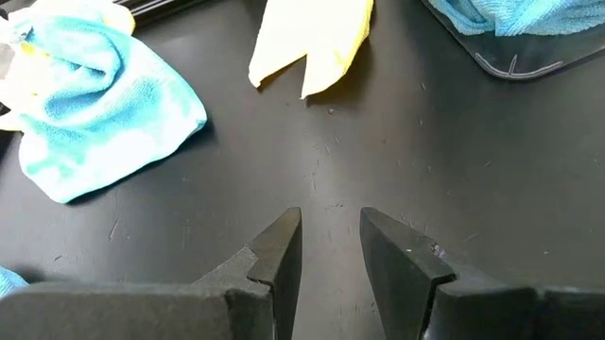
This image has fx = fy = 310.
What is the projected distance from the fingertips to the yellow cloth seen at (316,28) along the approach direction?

approx. 21.7 cm

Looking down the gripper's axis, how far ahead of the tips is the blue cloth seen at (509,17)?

approx. 14.1 cm

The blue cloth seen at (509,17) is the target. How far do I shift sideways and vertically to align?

13.2 cm right, 8.6 cm up

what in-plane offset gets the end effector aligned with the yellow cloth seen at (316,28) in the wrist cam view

0.1 cm left, 8.5 cm up

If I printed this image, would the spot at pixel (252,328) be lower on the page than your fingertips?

yes

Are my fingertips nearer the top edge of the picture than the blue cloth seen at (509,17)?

no

